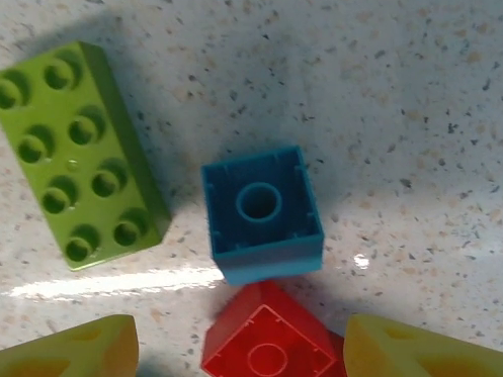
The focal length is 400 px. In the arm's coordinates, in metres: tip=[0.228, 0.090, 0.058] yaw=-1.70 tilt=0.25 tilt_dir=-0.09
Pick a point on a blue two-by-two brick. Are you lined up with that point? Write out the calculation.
Blue two-by-two brick: pixel (261, 212)
Where the gripper would land: (240, 282)
Gap right in the image ≈ 0.006 m
Gap up in the image ≈ 0.020 m
Image right, in the arm's axes = (cos(yaw), sin(yaw)) = (cos(-1.70), sin(-1.70)) = (-0.129, -0.992)
Image up, in the arm's axes = (-sin(yaw), cos(yaw)) = (0.992, -0.129)
Move = gap right * image right + gap up * image up = 0.006 * (-0.129, -0.992) + 0.020 * (0.992, -0.129) = (0.019, -0.009) m
New position = tip + move = (0.228, 0.090) + (0.019, -0.009) = (0.247, 0.081) m
Distance to move = sqrt(0.019^2 + (-0.009)^2) = 0.021 m
Lined up (within 0.02 m)? 0.021 >= 0.02, so no
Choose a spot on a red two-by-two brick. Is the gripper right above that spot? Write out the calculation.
Red two-by-two brick: pixel (267, 361)
Where the gripper would land: (240, 282)
Gap right in the image ≈ 0.008 m
Gap up in the image ≈ -0.027 m
Image right, in the arm's axes = (cos(yaw), sin(yaw)) = (cos(-1.70), sin(-1.70)) = (-0.129, -0.992)
Image up, in the arm's axes = (-sin(yaw), cos(yaw)) = (0.992, -0.129)
Move = gap right * image right + gap up * image up = 0.008 * (-0.129, -0.992) + (-0.027) * (0.992, -0.129) = (-0.028, -0.004) m
New position = tip + move = (0.228, 0.090) + (-0.028, -0.004) = (0.200, 0.086) m
Distance to move = sqrt((-0.028)^2 + (-0.004)^2) = 0.028 m
Lined up (within 0.02 m)? 0.028 >= 0.02, so no
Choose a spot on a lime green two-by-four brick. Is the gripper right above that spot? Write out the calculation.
Lime green two-by-four brick: pixel (76, 153)
Where the gripper would land: (240, 282)
Gap right in the image ≈ -0.048 m
Gap up in the image ≈ 0.040 m
Image right, in the arm's axes = (cos(yaw), sin(yaw)) = (cos(-1.70), sin(-1.70)) = (-0.129, -0.992)
Image up, in the arm's axes = (-sin(yaw), cos(yaw)) = (0.992, -0.129)
Move = gap right * image right + gap up * image up = -0.048 * (-0.129, -0.992) + 0.040 * (0.992, -0.129) = (0.046, 0.042) m
New position = tip + move = (0.228, 0.090) + (0.046, 0.042) = (0.274, 0.132) m
Distance to move = sqrt(0.046^2 + 0.042^2) = 0.062 m
Lined up (within 0.02 m)? 0.062 >= 0.02, so no
